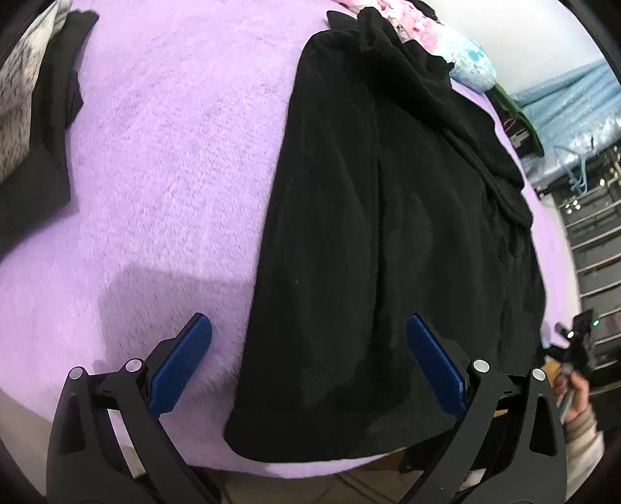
What's the camera depth reading for the spot at pixel [302, 300] (centimeters)? Tell me briefly.
Estimated at 10.8 centimetres.
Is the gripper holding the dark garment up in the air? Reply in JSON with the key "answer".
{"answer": "no"}
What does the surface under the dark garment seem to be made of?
It seems to be made of a soft, plush fabric.
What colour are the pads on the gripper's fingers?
Dark blue
Estimate depth: the black fleece garment located at [369, 233]. I need it in centimeters. Tell me briefly.
Depth: 13.9 centimetres.
